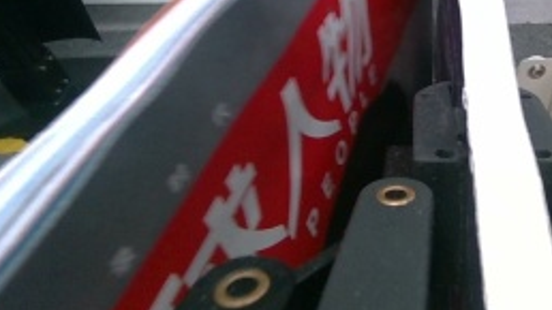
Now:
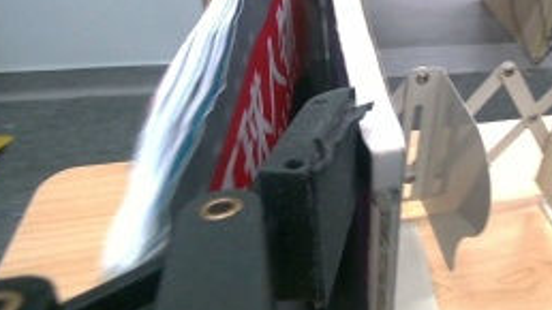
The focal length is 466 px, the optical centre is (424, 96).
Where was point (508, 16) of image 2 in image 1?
out of view
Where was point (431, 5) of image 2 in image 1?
out of view
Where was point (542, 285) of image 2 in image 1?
out of view
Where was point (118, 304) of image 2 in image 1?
on the gripper
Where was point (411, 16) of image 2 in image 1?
out of view
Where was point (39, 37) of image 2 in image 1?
out of view
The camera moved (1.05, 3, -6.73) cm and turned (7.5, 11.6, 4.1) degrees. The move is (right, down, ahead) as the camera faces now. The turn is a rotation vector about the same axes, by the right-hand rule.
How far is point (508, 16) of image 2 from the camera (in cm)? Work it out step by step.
Match in image 1: out of view, so can't triangulate
Depth ~ 198.4 cm
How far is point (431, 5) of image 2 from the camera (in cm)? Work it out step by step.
Match in image 1: out of view, so can't triangulate
Depth ~ 221.0 cm
